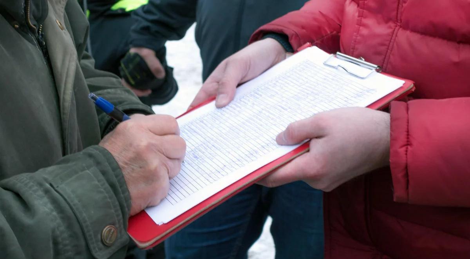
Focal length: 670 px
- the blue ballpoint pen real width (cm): 1.1
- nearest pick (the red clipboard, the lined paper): red clipboard
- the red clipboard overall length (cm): 28.6
